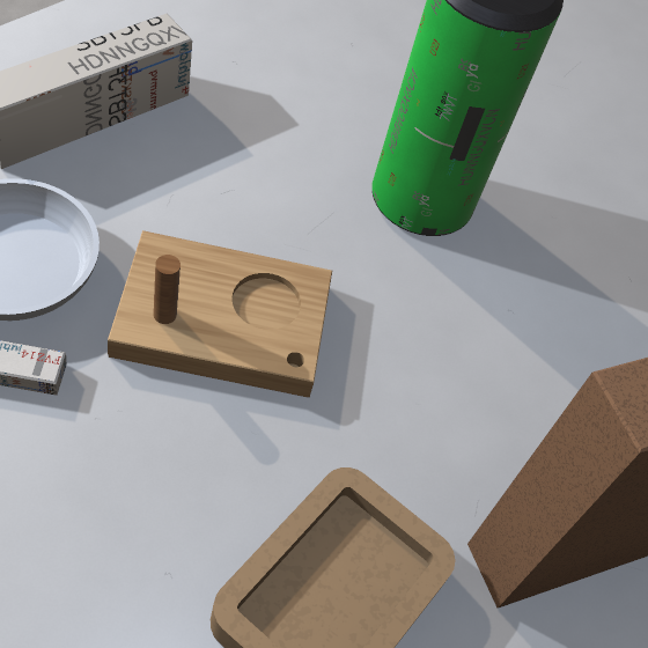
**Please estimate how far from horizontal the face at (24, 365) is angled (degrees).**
~0°.

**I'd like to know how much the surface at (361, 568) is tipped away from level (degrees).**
~0°.

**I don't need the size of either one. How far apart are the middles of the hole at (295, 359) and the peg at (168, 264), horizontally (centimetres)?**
~5.9 centimeters.

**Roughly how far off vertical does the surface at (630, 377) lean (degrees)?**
~90°.

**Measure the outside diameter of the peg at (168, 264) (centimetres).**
~1.0 centimeters.

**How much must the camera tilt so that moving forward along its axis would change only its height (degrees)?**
~36°.

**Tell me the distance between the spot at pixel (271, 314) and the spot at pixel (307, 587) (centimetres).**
~12.4 centimeters.

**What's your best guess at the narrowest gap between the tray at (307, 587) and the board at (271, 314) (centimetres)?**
~4.2 centimeters.

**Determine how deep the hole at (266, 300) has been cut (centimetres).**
~0.4 centimeters.

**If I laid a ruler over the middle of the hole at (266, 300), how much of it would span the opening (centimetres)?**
~3.0 centimeters.

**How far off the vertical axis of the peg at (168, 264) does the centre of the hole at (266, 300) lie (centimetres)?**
~4.5 centimeters.

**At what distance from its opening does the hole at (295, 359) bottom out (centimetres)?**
~0.9 centimeters.

